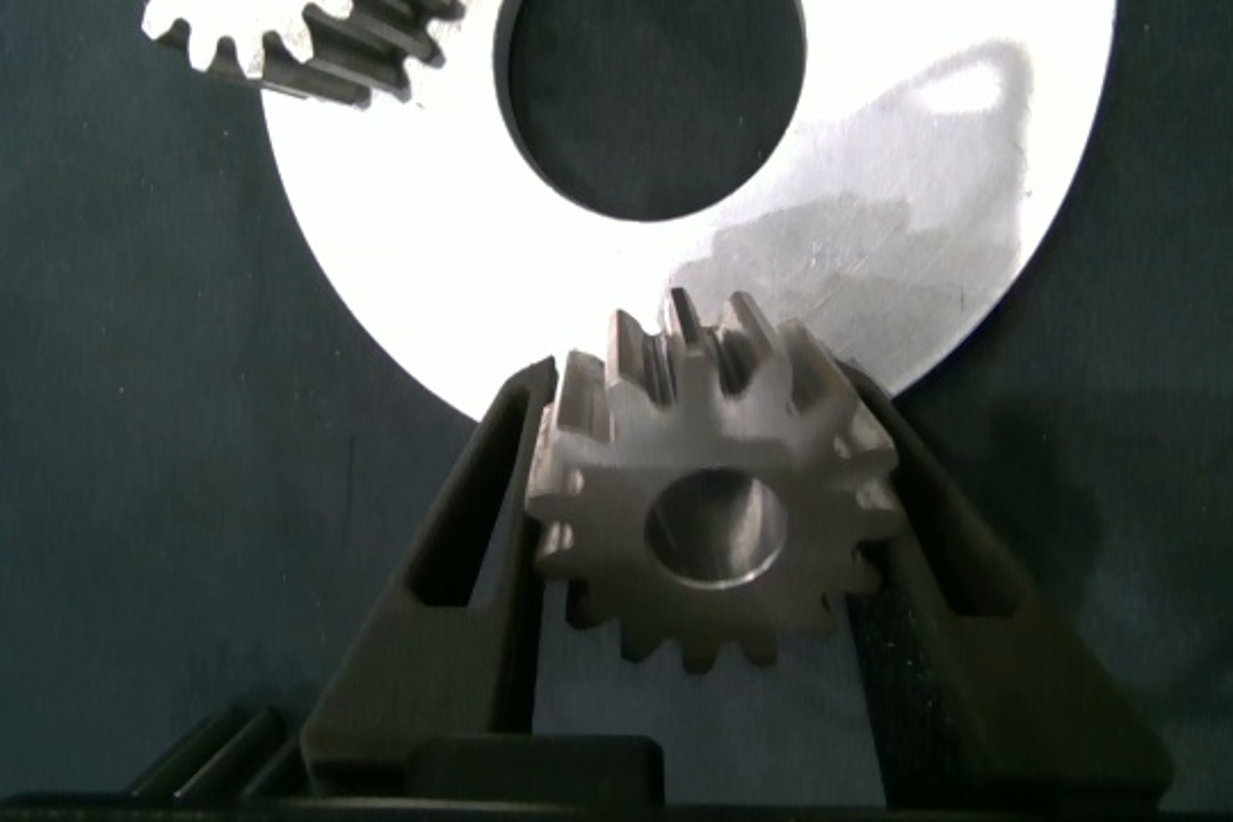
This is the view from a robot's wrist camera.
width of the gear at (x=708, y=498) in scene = 38 millimetres
